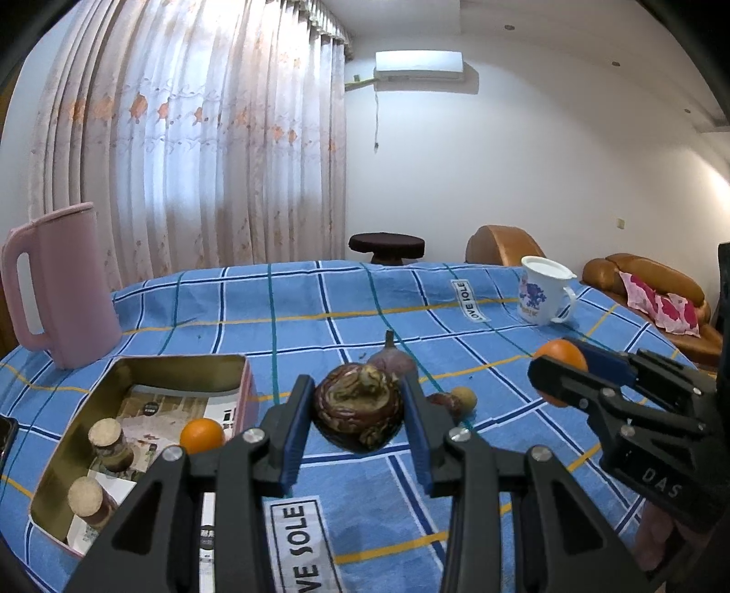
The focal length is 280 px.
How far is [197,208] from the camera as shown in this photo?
3.415 ft

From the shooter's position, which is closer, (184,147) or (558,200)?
(184,147)

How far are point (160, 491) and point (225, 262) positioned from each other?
4.749ft

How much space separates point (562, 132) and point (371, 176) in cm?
200.6

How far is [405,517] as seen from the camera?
140 mm

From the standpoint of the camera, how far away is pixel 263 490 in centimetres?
6.4

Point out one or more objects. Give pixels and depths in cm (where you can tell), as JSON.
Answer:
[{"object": "small tan fruit", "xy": [464, 397]}, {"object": "brown sofa", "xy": [673, 280]}, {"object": "purple fruit", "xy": [393, 358], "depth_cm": 23.9}, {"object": "pink kettle", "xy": [59, 283]}, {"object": "white mug", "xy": [543, 290], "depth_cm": 37.5}, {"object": "small orange", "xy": [202, 436], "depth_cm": 15.9}]

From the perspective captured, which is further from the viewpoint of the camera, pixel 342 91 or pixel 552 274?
pixel 342 91

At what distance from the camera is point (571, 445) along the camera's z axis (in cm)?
17.2

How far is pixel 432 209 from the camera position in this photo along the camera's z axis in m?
2.367

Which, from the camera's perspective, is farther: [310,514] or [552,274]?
[552,274]

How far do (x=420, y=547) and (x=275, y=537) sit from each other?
0.086 m

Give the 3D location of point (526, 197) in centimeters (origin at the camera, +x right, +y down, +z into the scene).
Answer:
(155.1, -105.3, 206.3)

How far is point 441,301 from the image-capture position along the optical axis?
43.7cm

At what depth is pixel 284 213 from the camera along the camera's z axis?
1.679 metres

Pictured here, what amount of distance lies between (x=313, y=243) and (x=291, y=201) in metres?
0.425

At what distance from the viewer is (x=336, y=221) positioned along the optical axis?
94.45 inches

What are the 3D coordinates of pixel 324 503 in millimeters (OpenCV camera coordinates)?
(-21, 124, 148)
